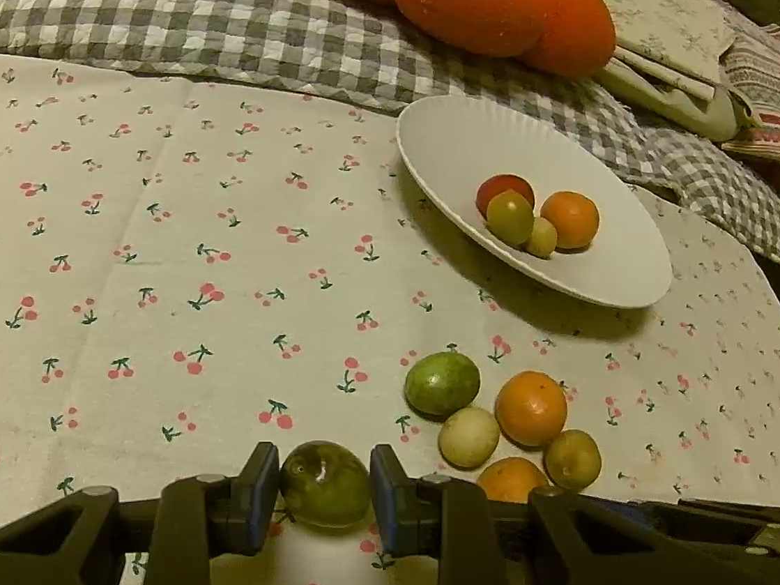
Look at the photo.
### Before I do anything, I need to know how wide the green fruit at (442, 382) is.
33 millimetres

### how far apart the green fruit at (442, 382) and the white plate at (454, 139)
213 millimetres

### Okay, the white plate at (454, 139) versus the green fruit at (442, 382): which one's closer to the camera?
The green fruit

